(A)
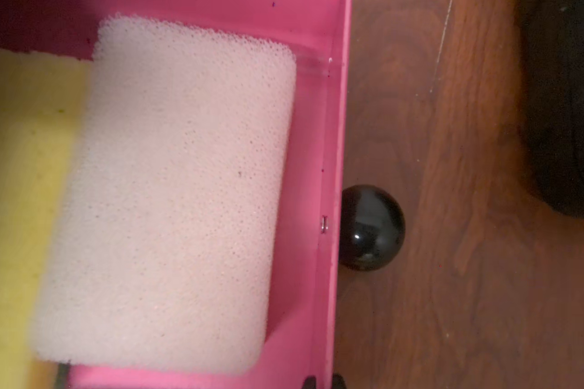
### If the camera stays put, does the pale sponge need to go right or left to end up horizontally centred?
Right.

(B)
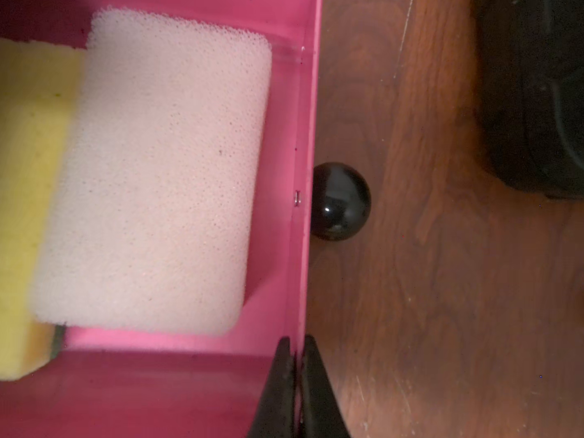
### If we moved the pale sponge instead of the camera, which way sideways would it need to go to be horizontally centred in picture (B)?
Right.

